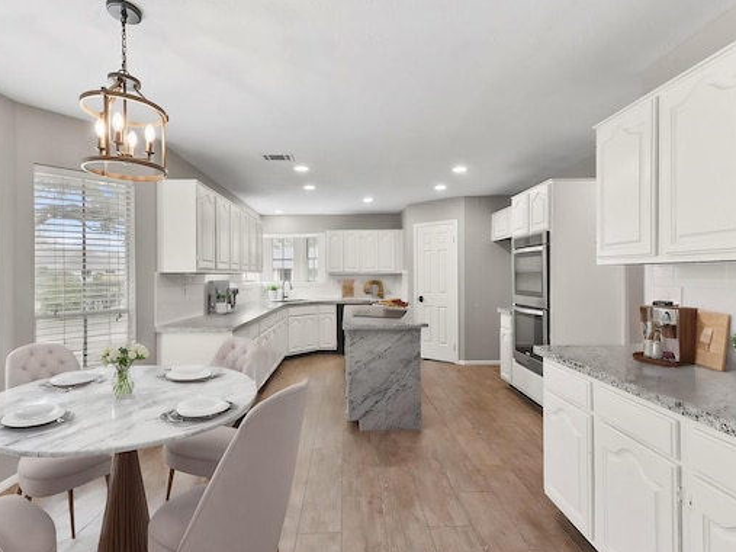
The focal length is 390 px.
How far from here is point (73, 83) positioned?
2.35 metres

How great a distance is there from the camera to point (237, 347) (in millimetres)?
2602

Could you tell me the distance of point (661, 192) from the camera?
1.86m

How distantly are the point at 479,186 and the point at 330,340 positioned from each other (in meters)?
3.50

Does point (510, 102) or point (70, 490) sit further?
point (510, 102)

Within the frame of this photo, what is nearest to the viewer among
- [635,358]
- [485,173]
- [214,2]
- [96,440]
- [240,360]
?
[96,440]

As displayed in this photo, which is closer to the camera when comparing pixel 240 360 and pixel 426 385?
pixel 240 360

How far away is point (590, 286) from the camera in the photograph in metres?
3.72

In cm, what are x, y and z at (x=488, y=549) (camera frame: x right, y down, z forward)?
(60, 136, 197)

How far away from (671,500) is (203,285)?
433 cm

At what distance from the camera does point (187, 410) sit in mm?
1545

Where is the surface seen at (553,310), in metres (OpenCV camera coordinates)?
(1.74, 0.32, 3.73)

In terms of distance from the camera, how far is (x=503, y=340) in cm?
487

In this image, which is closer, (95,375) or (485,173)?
(95,375)

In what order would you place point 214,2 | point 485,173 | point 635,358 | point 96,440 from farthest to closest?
point 485,173 → point 635,358 → point 214,2 → point 96,440

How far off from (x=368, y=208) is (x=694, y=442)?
5.94m

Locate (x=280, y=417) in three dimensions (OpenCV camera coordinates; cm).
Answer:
(-30, 48, 131)

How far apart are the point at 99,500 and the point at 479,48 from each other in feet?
11.2

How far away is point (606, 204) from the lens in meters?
2.24

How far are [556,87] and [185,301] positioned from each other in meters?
3.74

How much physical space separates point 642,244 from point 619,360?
0.59m

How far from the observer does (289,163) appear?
4.12 metres

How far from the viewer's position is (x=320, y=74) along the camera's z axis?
2317mm
